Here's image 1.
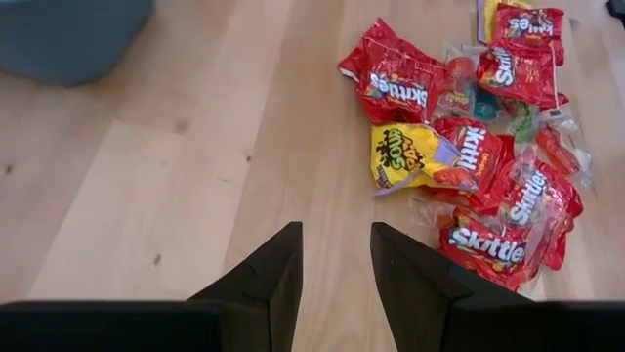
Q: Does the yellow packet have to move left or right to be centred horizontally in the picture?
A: left
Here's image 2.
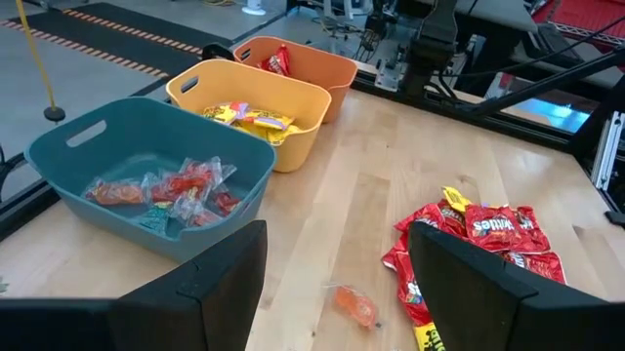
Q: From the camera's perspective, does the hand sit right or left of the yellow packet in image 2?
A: left
